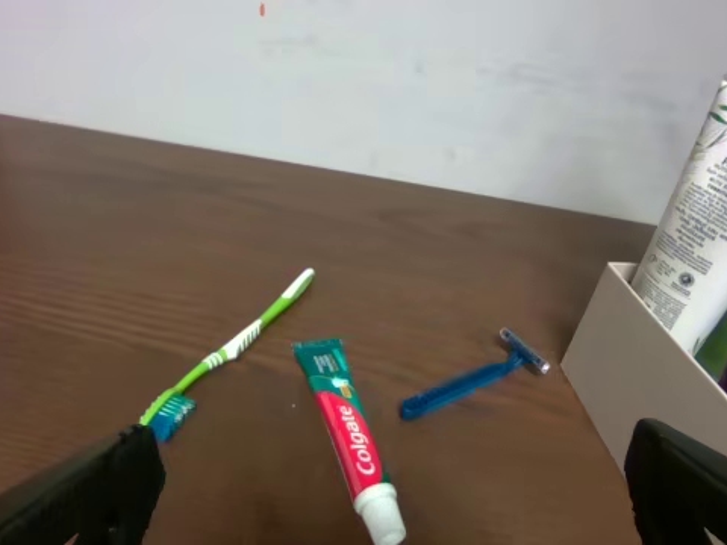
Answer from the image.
Give me the range from the camera to the spot at pixel [330, 404]. Roughly is fine. Don't use digits.

two hundred eighty-four millimetres

If I'm looking through this camera, how far away is the spot at pixel [346, 500]? Roughly is fine. Don't use digits.

two hundred fifty-five millimetres

What's the camera's distance to the spot at pixel [586, 255]? Roughly is fine. Don't use digits.

five hundred eight millimetres

distance camera the spot at pixel [421, 56]
Roughly is fine. Don't use digits.

five hundred twenty-five millimetres

Give me the depth of the spot at pixel [21, 303]. Roughly is fine. Don't use digits.

three hundred fifty-one millimetres

How far into the scene is the spot at pixel [47, 488], counting from the camera? Roughly is fine. Don't use digits.

sixty-nine millimetres

How far into the scene is the spot at pixel [605, 385], counting from the camera? Roughly is fine. Don't use digits.

three hundred three millimetres

